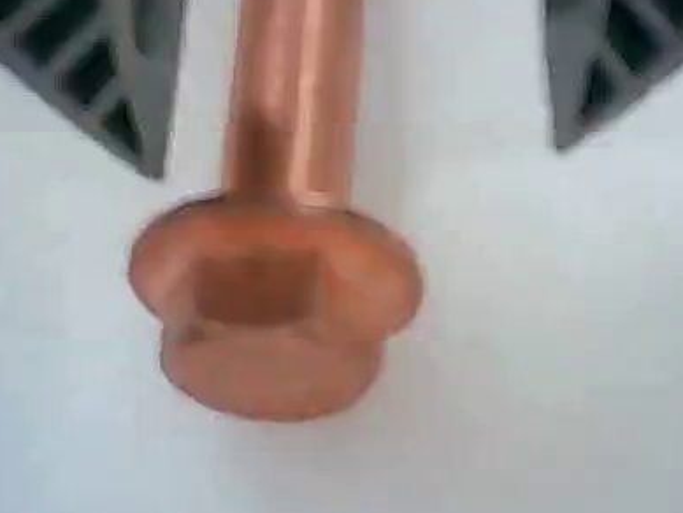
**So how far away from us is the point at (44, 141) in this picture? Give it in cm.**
12.3 cm

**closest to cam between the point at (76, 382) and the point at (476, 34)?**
The point at (476, 34)

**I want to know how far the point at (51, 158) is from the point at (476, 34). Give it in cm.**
6.8 cm

